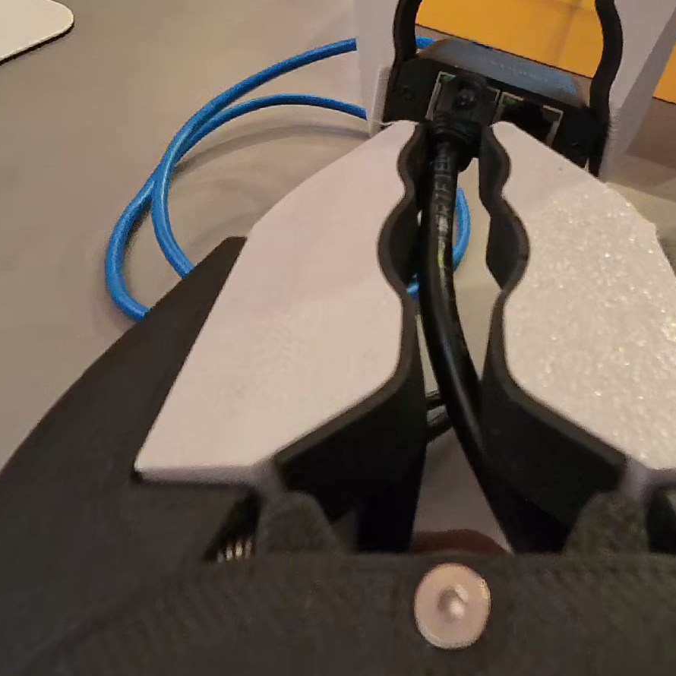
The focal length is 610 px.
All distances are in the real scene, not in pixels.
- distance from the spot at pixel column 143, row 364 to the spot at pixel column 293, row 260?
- Somewhere around 2.3 centimeters.
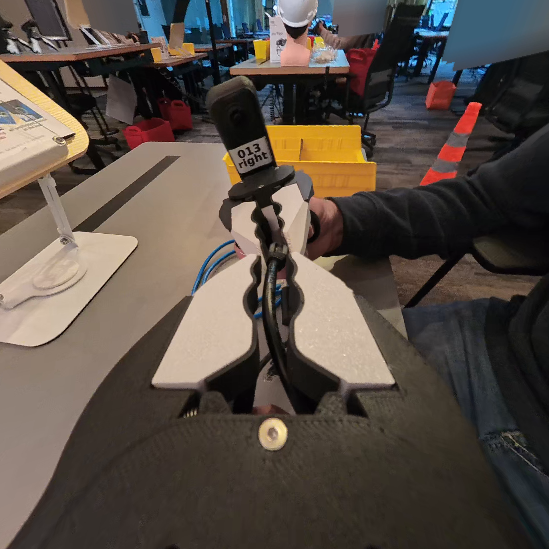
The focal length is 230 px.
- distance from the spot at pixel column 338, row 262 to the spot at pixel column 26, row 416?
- Somewhere around 43.2 centimeters.
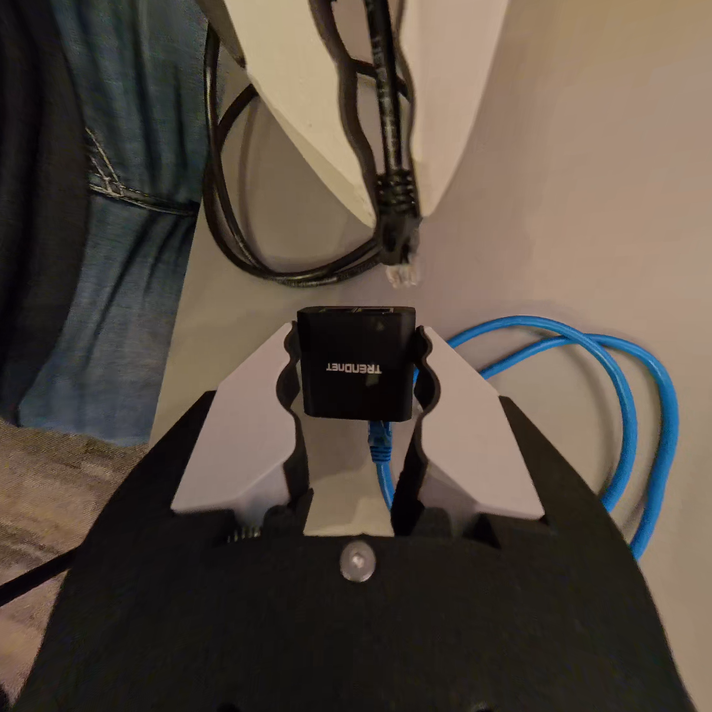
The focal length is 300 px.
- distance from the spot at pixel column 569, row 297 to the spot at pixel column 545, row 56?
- Somewhere around 14.8 centimeters.
